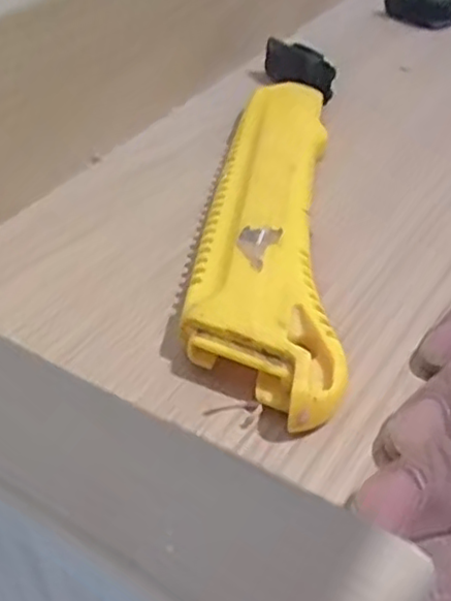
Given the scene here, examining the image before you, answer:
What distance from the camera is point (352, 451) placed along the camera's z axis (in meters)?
0.137

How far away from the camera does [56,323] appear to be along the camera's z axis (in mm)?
167

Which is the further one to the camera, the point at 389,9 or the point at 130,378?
the point at 389,9

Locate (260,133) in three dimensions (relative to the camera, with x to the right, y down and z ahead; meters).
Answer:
(0.010, -0.049, 0.208)

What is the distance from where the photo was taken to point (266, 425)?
0.141 meters

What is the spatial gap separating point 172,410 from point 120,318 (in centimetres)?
3.2

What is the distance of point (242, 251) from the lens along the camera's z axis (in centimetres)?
16.5

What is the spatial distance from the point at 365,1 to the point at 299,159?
148 millimetres

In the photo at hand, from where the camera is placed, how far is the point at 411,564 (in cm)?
6.7

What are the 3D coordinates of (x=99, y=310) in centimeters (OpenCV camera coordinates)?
(-3.1, 0.2, 17.1)

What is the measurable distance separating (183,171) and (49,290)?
0.217 feet

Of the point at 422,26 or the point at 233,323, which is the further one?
the point at 422,26

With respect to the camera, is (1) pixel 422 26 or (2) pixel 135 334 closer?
(2) pixel 135 334

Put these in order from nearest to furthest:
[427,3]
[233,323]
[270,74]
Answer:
[233,323], [270,74], [427,3]

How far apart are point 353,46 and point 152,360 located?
0.224 meters

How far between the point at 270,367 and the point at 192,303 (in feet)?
0.083

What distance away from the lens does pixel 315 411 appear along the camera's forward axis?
0.134 m

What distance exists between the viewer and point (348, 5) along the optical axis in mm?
316

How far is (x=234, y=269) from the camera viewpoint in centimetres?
16.1

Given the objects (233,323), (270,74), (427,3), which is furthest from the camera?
(427,3)

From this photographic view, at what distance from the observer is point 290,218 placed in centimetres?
17.9

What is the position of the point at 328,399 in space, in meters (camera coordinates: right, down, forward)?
(0.020, 0.019, 0.135)
